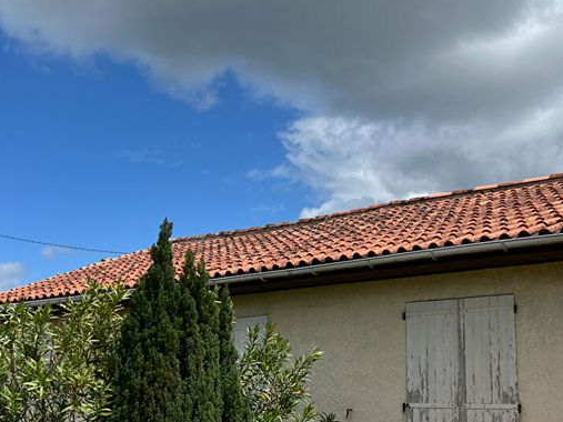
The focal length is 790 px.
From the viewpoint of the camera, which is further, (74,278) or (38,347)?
(74,278)

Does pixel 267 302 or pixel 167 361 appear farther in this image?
pixel 267 302

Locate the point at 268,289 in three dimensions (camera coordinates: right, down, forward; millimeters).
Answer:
(-153, 996, 10170)

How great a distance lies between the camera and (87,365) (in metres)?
7.37

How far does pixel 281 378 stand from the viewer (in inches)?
314

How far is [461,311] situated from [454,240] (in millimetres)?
807

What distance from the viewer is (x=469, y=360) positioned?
26.6 feet

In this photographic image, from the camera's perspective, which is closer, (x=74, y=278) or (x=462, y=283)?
(x=462, y=283)

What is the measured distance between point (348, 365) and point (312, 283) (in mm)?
1104

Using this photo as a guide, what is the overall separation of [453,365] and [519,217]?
181cm

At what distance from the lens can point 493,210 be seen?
997 centimetres

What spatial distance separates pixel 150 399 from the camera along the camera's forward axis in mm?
6787

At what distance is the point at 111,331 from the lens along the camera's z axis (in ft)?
25.7

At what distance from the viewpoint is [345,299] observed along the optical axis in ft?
30.7

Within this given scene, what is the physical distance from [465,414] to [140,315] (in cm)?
343

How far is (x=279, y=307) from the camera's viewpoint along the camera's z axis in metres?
10.1

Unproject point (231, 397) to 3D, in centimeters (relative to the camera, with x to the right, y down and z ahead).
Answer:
(-43, 167, 723)

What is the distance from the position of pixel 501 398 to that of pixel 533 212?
2.14m

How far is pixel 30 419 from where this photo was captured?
7253mm

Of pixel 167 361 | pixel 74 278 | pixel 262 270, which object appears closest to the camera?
pixel 167 361

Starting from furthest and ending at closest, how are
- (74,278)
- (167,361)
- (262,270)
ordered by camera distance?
(74,278) > (262,270) > (167,361)

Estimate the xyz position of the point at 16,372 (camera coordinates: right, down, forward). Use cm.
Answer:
(-229, 142, 729)

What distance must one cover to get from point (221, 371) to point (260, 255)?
4069mm
